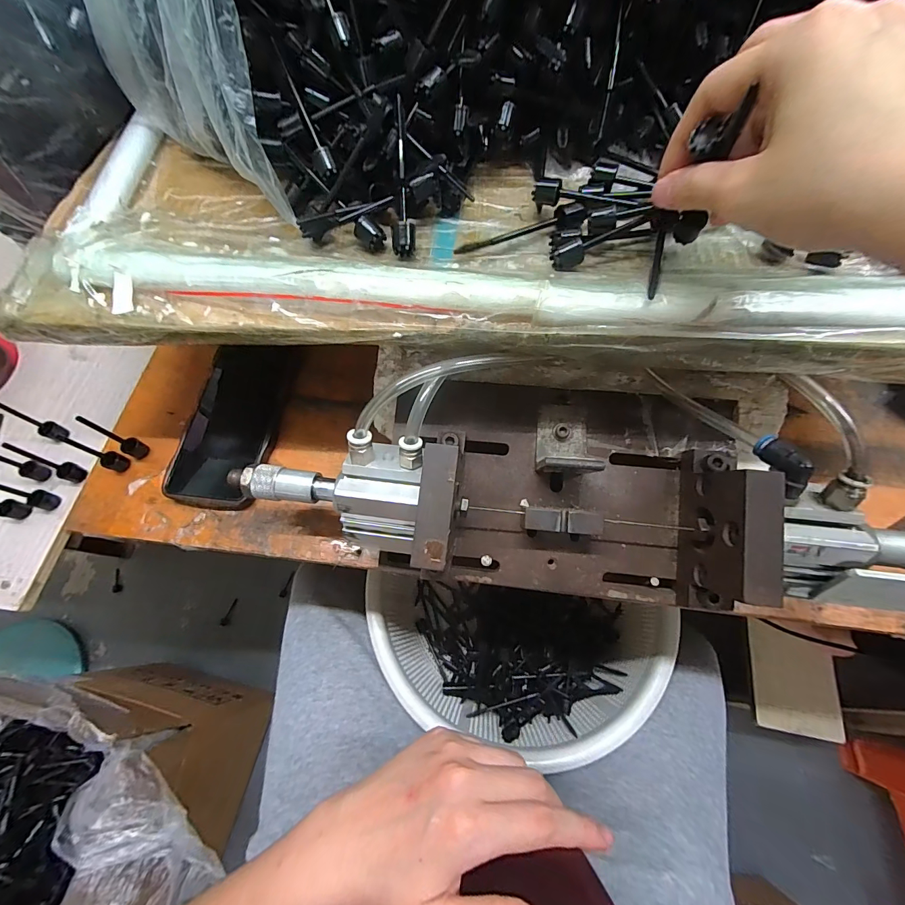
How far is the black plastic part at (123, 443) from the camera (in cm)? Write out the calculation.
Edges: (75, 418), (148, 455)
Physical size ≈ 6.9 cm
Size in the image = √((148 - 75)² + (455 - 418)²) = 82 px
Focal length ≈ 390 px
Distance = focal length · physical size / size in the image = 390 · 6.9 / 82 = 32.8 cm
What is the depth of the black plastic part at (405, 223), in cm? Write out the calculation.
Edges: (400, 94), (400, 259)
Physical size ≈ 10.0 cm
Size in the image = 259 - 94 = 165 px
Distance = focal length · physical size / size in the image = 390 · 10.0 / 165 = 23.6 cm
